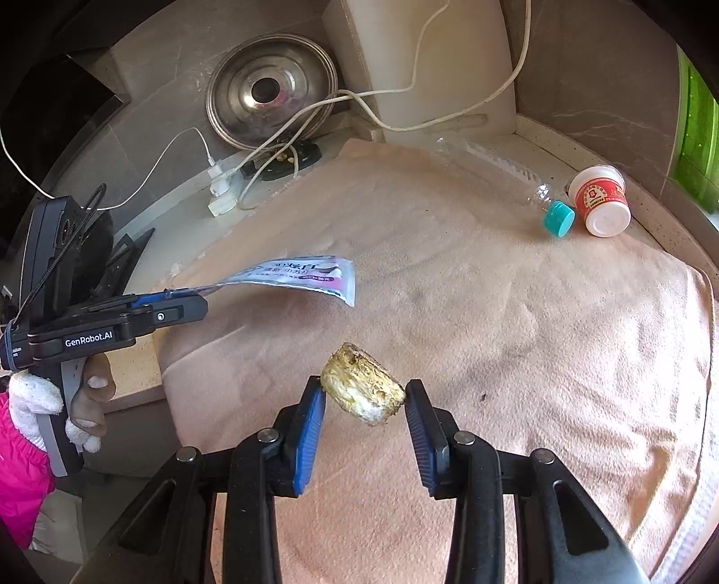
Between point 512,290 and point 364,232, the one closer to the camera is point 512,290.
In camera coordinates, point 227,465 has a depth of 6.5 centimeters.
From the viewpoint of this photo, point 238,385 is 20.3 centimeters away.
Measured from the camera, point 307,231 is 30.8 centimeters away.
The distance from the camera to point 590,280 is 18.3 centimeters.
A straight line from point 590,280 to point 227,465 would be 27.9 centimeters long.
By my estimate, point 423,505 is 12.0 centimeters from the camera.
From point 423,505 to point 364,232 it is 24.9 centimeters.
